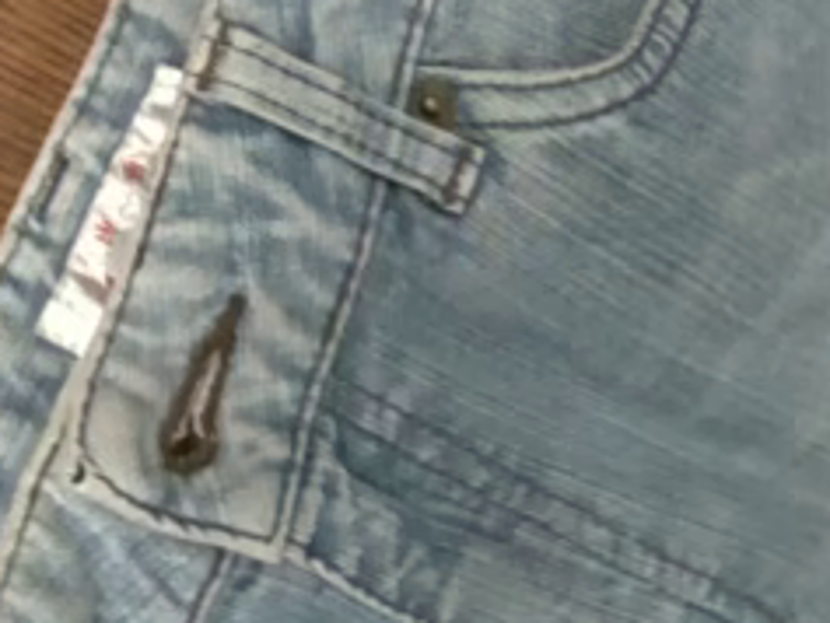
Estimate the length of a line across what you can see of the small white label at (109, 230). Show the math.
True span ≈ 5.2 cm
Endpoints: (61, 345), (178, 71)
Span in the image = √((178 - 61)² + (345 - 71)²) = 298 px
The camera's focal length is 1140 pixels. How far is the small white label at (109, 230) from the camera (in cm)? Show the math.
Depth = focal length · true span / span in the image = 1140 · 5.2 / 298 = 19.9 cm
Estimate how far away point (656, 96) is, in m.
0.22
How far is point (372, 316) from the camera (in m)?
0.21
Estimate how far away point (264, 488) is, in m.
0.20
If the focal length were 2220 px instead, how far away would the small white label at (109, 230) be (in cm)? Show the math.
Depth = focal length · true span / span in the image = 2220 · 5.2 / 298 = 38.7 cm
